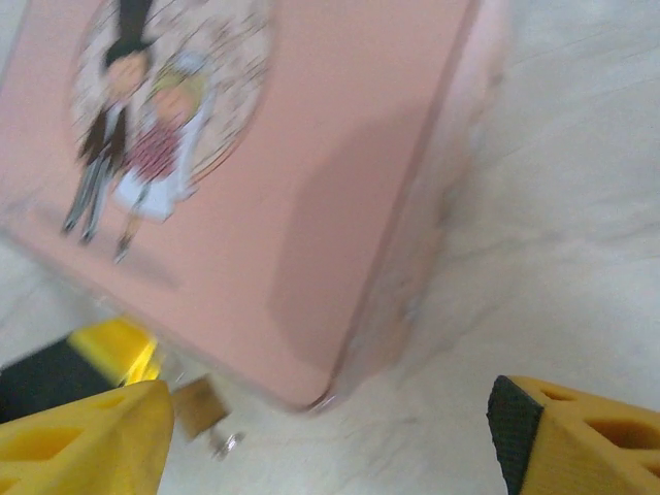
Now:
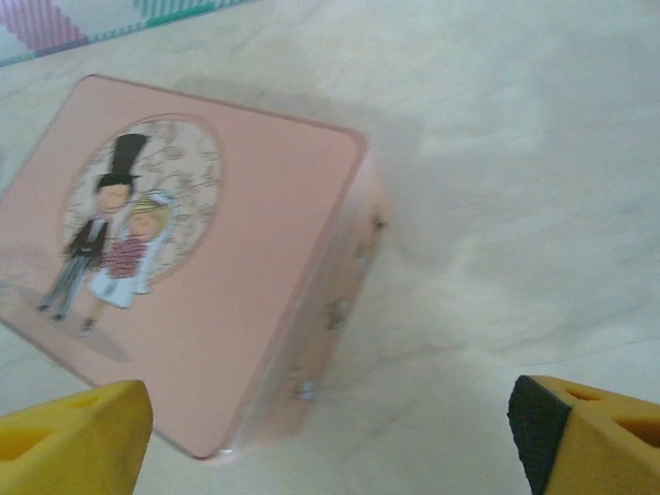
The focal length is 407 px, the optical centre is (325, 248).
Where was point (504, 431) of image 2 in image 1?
[617, 341]
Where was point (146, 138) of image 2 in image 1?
out of view
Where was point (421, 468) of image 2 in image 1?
hidden
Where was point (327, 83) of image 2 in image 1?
out of view
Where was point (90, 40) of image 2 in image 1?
out of view
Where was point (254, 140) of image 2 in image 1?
out of view
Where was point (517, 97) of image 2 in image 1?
out of view
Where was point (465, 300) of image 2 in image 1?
[562, 176]
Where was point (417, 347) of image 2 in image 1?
[494, 241]
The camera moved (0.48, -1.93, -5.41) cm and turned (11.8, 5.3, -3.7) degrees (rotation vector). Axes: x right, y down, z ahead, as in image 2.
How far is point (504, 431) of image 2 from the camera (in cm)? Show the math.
In image 1: (617, 341)
Lens distortion: small
With the camera's turn undone = (617, 341) rotated by (-11.8, -5.3, 3.7) degrees = (573, 444)
Disparity in x = 573 − 504 = 69 px
Pixels from centre = 573 − 325 = 248 px
Depth = (focal length × move right − pixels from centre × move ahead) / disparity = (407 × 0.48 − 248 × (-5.41)) / 69 = (195.36 − (-1341.68)) / 69 = 1537.04 / 69 = 22.3 cm
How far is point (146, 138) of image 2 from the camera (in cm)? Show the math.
In image 1: out of view, so can't triangulate
Estimated depth ≈ 25.6 cm
